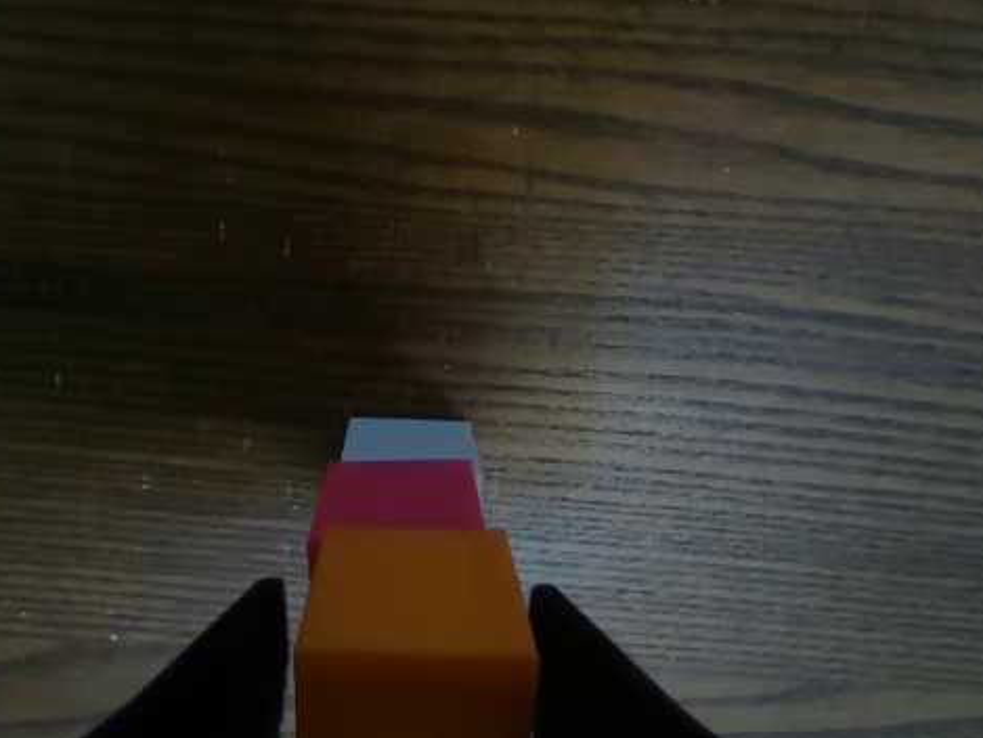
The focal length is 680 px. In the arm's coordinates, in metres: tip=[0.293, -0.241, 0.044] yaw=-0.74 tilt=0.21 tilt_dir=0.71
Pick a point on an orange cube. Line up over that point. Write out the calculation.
Orange cube: at (418, 663)
Where the gripper would land: (398, 471)
Offset right in the picture ≈ 0.002 m
Offset up in the picture ≈ 0.013 m (as if seen from straight overhead; perspective puts the point's pixel below the landing spot)
Picture right, in the arm's axes = (cos(yaw), sin(yaw)) = (cos(-0.74), sin(-0.74)) = (0.738, -0.674)
Picture up, in the arm's axes = (-sin(yaw), cos(yaw)) = (0.674, 0.738)
Move = offset right × picture right + offset up × picture up = 0.002 × (0.738, -0.674) + 0.013 × (0.674, 0.738) = (0.010, 0.008) m
Goal = tip + move = (0.293, -0.241) + (0.010, 0.008) = (0.303, -0.233) m
Distance to move = √(0.010² + 0.008²) = 0.013 m
Lined up before the move (within 0.02 m)? 0.013 < 0.02, so yes
